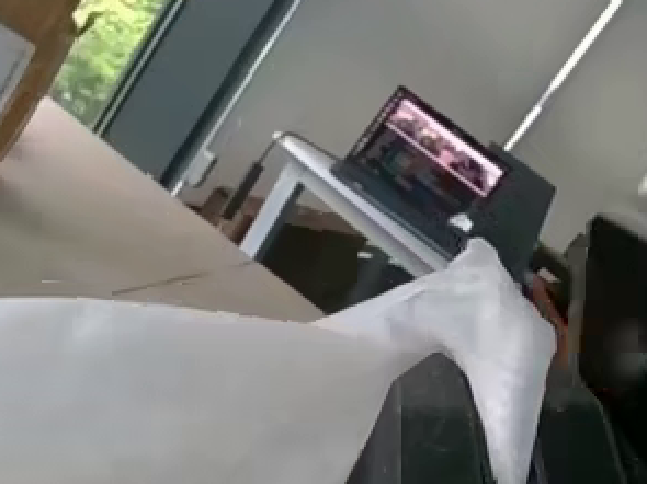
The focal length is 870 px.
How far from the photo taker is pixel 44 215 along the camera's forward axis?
504 millimetres

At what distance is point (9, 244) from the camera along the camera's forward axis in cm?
44.4

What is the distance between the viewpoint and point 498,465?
7.2 cm

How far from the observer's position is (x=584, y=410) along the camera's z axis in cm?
8.3

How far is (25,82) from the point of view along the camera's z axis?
0.441m

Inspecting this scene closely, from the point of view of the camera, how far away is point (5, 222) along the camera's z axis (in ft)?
1.521

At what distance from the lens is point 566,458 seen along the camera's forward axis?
7.2 cm
